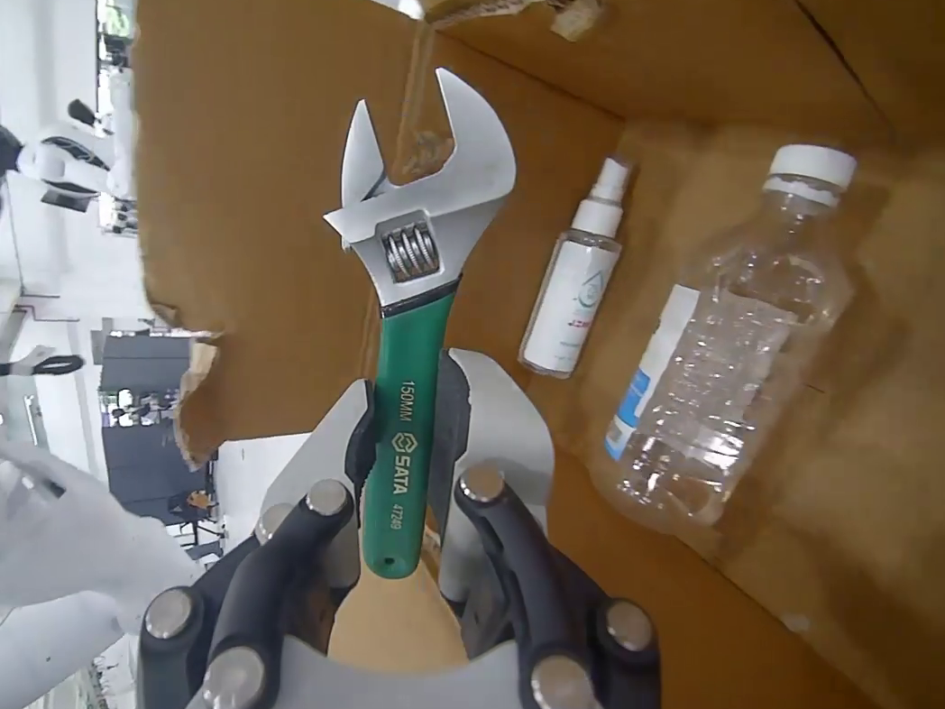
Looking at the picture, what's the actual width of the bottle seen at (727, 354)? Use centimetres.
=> Maybe 6.6 centimetres.
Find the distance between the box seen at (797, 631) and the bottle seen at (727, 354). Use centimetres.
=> approx 14.5 centimetres
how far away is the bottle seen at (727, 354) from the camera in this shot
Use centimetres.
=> Close to 18.4 centimetres.
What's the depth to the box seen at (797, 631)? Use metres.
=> Its depth is about 0.197 metres.
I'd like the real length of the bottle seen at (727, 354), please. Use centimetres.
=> About 18.1 centimetres.
